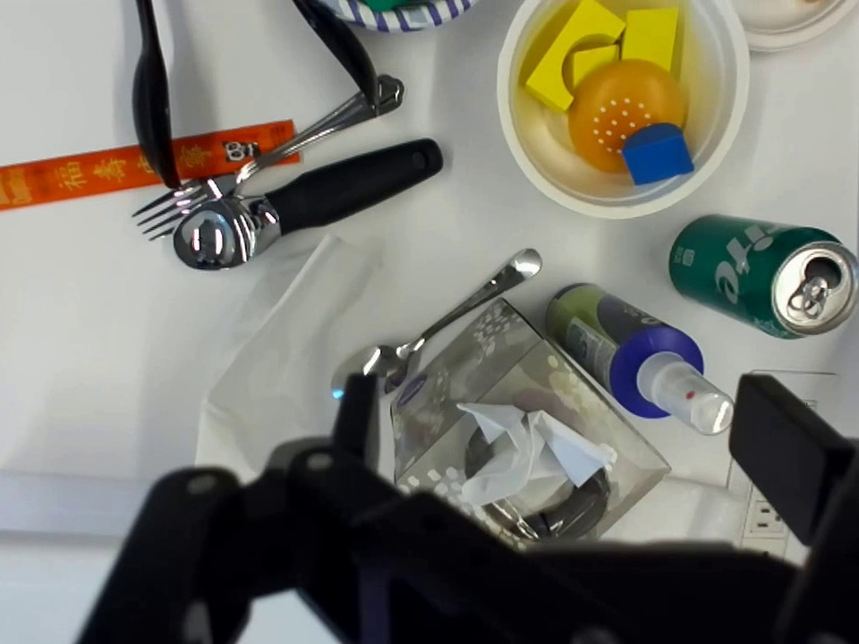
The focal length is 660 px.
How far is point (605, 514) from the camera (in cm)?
37.2
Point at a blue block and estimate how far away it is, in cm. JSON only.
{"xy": [658, 154], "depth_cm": 40.4}
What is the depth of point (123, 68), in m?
0.42
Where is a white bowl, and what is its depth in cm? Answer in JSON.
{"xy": [547, 156], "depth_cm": 43.8}
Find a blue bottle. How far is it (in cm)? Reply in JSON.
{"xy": [633, 352], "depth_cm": 35.0}
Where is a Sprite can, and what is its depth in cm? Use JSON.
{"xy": [748, 272], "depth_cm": 37.8}
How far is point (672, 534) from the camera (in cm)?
53.2
